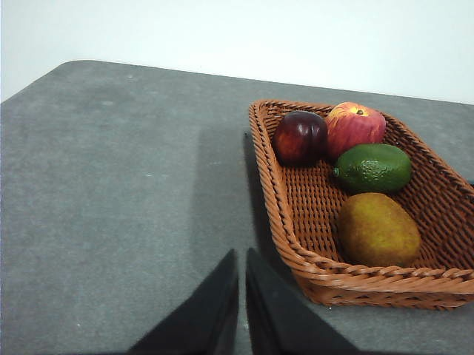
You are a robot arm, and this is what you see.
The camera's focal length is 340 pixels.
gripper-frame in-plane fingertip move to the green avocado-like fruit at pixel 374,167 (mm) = 132 to the right / 38 down
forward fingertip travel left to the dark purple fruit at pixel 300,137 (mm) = 258
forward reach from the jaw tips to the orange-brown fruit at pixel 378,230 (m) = 0.122
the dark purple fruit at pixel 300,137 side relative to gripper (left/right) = right
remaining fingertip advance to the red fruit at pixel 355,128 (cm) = 26.7
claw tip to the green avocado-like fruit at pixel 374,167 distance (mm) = 257
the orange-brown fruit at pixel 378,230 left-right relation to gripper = right
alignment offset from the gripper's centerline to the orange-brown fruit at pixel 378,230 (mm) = 102 to the right / 57 down
